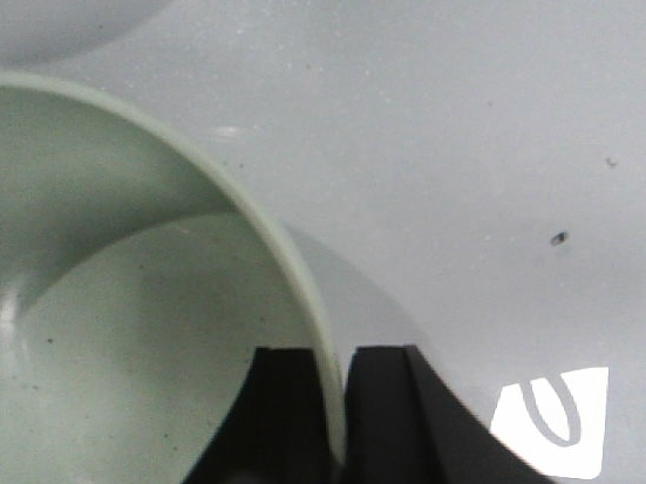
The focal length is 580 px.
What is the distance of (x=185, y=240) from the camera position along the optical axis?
0.15 m

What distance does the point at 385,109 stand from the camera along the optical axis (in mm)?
155

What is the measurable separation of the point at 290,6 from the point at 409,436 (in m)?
0.12

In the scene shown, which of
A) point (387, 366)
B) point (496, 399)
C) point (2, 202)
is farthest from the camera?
point (496, 399)

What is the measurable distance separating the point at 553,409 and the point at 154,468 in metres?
0.10

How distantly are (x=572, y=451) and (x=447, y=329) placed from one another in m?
0.05

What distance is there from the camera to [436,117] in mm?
153

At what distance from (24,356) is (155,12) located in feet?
0.33

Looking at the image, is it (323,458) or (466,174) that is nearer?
(323,458)

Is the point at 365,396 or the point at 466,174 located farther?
the point at 466,174

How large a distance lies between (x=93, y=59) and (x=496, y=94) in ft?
0.37

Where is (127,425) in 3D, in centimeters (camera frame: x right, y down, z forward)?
(-5.0, 4.7, 15.0)

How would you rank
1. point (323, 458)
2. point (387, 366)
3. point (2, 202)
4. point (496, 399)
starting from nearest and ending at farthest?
point (323, 458), point (387, 366), point (2, 202), point (496, 399)

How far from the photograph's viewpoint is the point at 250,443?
0.271 feet

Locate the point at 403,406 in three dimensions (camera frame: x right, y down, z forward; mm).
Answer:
(13, 26, 93)

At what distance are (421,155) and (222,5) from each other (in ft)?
0.23

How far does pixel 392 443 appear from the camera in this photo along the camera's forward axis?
0.09 meters

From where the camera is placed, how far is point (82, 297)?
153 mm

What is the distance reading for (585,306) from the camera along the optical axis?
151 mm

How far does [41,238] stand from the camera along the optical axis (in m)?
0.15

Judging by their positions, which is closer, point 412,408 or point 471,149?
point 412,408

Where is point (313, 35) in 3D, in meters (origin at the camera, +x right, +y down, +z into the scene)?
(-0.003, -0.056, 0.156)

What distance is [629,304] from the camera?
0.15 meters
